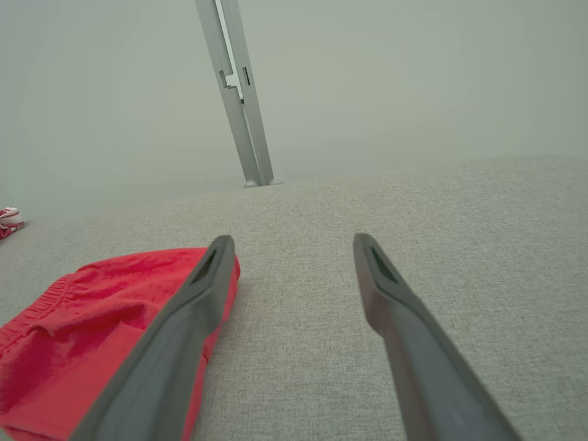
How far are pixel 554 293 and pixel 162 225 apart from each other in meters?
0.40

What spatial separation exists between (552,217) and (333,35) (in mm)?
490

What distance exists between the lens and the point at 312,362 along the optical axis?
0.20 metres

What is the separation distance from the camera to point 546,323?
0.663 feet

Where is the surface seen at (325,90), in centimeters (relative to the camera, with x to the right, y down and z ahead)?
(6.7, -27.5, 64.0)

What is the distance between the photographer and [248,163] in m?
0.75

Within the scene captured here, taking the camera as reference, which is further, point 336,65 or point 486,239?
point 336,65

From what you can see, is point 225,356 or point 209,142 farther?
point 209,142

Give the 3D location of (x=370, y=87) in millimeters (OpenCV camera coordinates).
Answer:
(160, -278, 632)

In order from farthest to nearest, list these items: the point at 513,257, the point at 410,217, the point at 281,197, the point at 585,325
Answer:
the point at 281,197
the point at 410,217
the point at 513,257
the point at 585,325

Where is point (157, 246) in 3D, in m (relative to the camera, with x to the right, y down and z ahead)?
(-0.157, 0.030, 0.341)

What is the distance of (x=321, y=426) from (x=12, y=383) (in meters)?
0.19

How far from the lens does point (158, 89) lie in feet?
2.17

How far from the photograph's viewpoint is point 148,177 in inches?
30.91

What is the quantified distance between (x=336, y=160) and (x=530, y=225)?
0.48m

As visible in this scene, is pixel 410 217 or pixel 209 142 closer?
pixel 410 217

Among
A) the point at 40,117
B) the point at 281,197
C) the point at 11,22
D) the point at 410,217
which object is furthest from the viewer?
the point at 40,117

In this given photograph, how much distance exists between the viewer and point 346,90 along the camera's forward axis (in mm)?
637

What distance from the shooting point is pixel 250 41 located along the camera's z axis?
0.59 metres

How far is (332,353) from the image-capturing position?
0.21m

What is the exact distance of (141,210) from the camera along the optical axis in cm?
44.3

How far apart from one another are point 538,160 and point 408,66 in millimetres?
317

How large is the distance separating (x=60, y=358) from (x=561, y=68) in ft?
2.91
